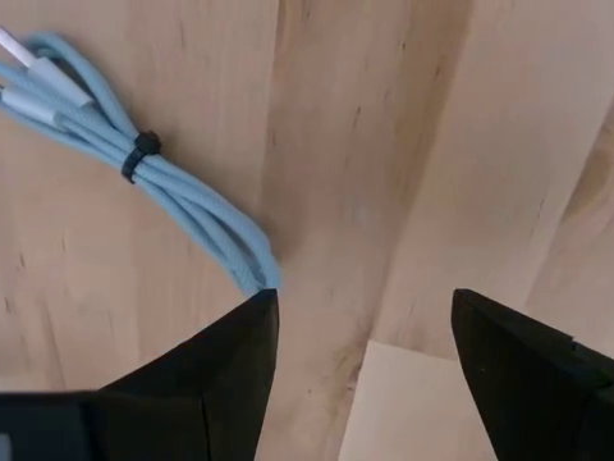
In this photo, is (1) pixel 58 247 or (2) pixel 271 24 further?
(1) pixel 58 247

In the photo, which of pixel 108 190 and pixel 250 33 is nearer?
pixel 250 33

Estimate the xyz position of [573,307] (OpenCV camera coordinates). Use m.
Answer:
(0.086, 0.025, 0.128)

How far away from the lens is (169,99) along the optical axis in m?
0.134

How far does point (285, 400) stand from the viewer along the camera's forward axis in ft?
0.574

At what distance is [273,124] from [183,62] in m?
0.032

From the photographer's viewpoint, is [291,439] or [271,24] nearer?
[271,24]

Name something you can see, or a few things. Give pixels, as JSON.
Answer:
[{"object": "pale blue-grey cable", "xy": [118, 141]}]

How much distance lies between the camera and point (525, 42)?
103 mm

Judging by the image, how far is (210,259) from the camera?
154 mm

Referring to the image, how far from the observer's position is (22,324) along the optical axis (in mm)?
195

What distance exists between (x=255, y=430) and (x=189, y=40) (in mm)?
107

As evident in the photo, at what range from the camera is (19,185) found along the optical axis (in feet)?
0.533

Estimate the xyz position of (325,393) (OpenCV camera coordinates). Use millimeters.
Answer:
(8, 66, 168)

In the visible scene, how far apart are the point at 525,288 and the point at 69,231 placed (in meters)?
0.167

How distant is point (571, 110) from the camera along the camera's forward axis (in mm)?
106

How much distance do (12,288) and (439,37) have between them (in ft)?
0.645

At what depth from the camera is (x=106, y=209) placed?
0.515ft
